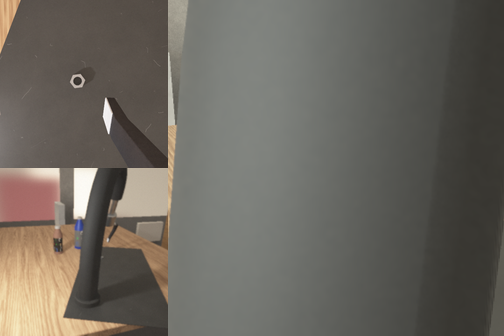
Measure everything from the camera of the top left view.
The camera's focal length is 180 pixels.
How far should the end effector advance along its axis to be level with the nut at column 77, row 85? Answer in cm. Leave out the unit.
8.7
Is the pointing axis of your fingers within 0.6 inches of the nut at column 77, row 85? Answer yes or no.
no
